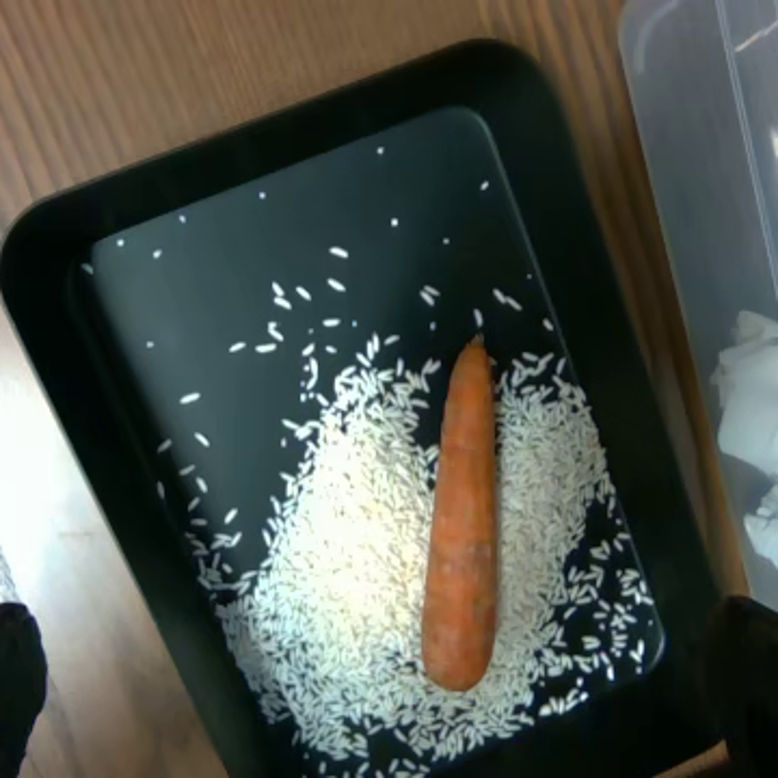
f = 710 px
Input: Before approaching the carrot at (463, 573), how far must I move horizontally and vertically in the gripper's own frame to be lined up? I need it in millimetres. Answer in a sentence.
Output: To line the gripper up with the carrot at (463, 573) in its own frame, it should move 36 millimeters right and 100 millimeters down.
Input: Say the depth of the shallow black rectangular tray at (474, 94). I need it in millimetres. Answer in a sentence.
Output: Measured from the camera, the shallow black rectangular tray is 255 millimeters away.
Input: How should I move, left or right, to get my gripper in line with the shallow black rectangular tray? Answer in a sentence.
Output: To line up with the shallow black rectangular tray, the gripper must shift right.
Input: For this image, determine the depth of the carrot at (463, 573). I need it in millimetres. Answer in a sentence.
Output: Measured from the camera, the carrot is 256 millimeters away.
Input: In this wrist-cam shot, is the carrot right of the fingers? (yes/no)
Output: Yes
